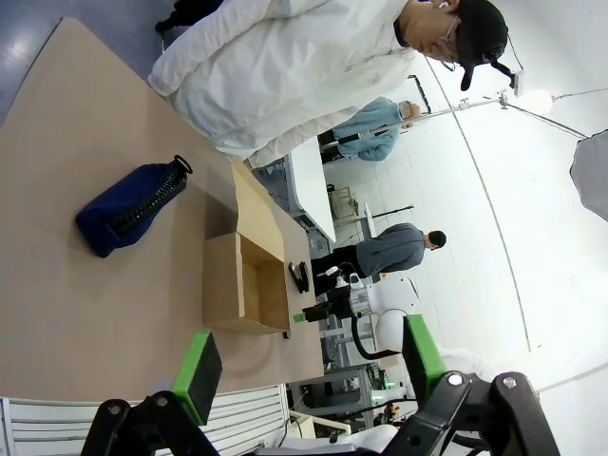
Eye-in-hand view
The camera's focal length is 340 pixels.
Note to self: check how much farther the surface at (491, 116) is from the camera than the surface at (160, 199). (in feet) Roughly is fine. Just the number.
13
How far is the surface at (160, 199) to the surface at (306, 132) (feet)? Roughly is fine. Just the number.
2
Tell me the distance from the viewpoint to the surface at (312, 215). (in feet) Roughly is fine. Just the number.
5
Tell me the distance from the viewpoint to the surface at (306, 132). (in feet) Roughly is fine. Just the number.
3
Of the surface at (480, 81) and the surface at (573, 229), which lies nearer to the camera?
surface at (573, 229)
